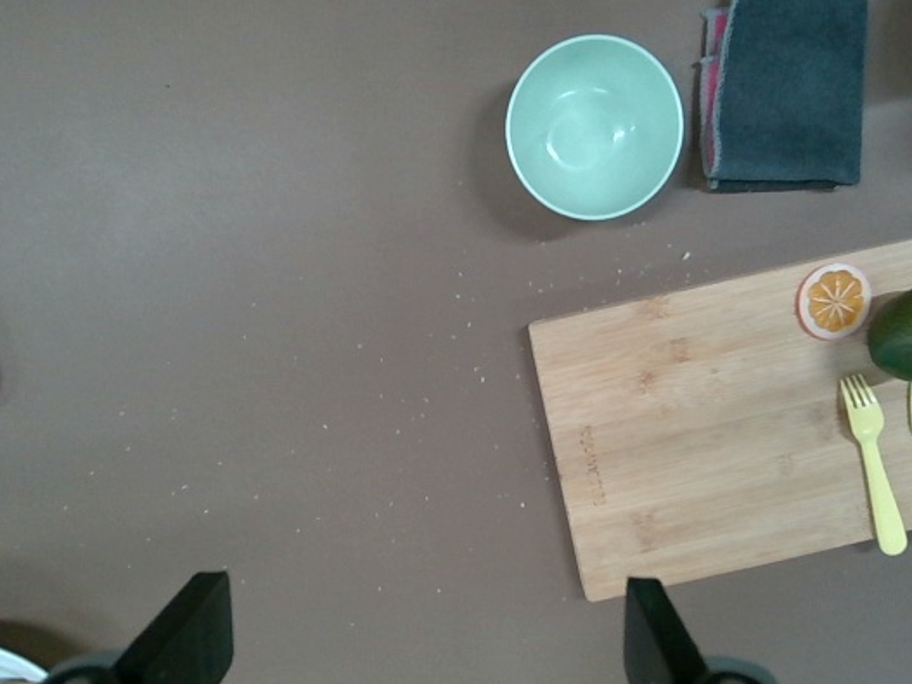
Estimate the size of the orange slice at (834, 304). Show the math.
Actual size ≈ 5.7 cm
Endpoints: (834, 264), (834, 338)
Size in the image = 338 - 264 = 74 px
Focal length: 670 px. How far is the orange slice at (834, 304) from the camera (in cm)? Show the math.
Distance from the camera = focal length * actual size / size in the image = 670 * 5.7 / 74 = 51.6 cm
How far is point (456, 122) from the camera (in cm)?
49.6
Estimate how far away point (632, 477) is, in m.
0.533
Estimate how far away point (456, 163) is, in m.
0.501
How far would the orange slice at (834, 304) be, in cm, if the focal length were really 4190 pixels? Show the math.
Distance from the camera = focal length * actual size / size in the image = 4190 * 5.7 / 74 = 322.7 cm
